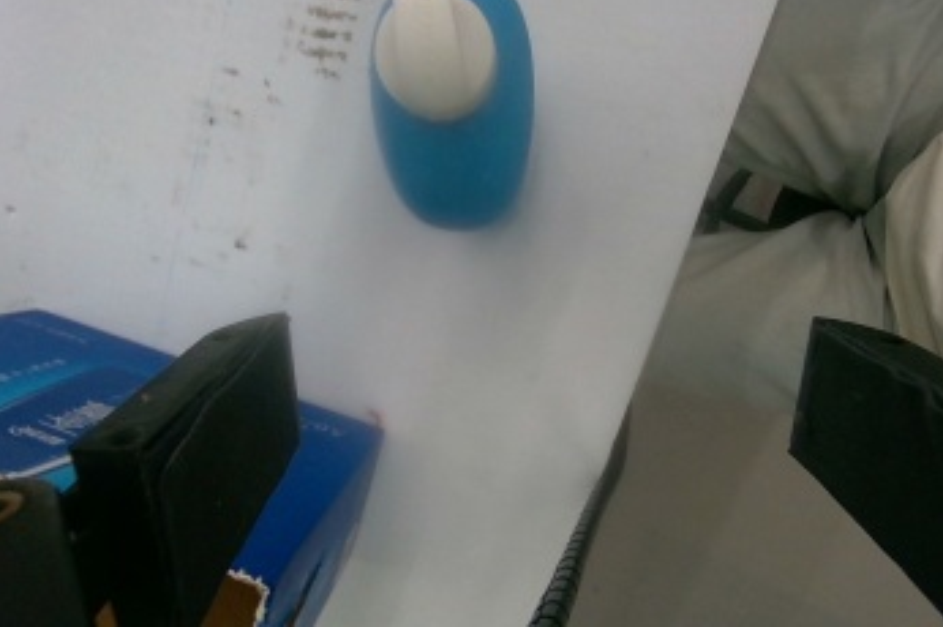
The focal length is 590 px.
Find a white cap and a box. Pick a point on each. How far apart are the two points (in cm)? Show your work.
White cap: pixel (434, 50), depth ≈ 15.7 cm
Box: pixel (20, 374), depth ≈ 29.9 cm
Gap in the image plane ≈ 24.7 cm
Depth gap = 29.9 − 15.7 = 14.2 cm
Distance = √(gap in the image plane² + depth gap²) = √(24.7² + 14.2²) = 28.5 cm
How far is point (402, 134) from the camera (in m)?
0.178
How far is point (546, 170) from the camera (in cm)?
34.6
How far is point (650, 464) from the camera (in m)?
1.005
